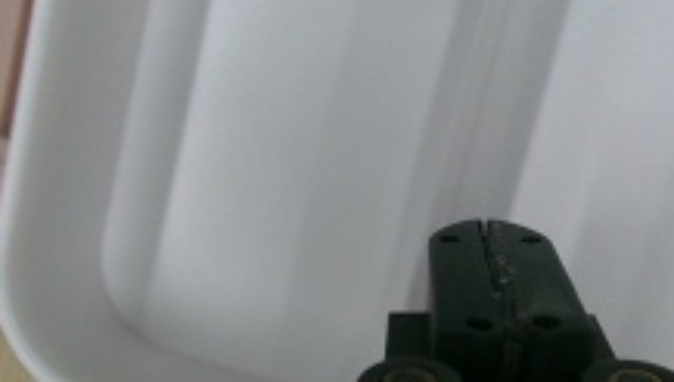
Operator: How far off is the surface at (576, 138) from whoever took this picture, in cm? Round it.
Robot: About 13cm
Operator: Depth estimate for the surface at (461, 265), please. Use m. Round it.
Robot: About 0.09m
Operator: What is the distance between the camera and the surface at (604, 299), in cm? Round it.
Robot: About 13cm
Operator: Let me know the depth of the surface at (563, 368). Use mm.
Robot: About 74mm
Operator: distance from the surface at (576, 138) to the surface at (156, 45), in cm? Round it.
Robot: About 9cm
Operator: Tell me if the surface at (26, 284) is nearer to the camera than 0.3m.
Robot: Yes
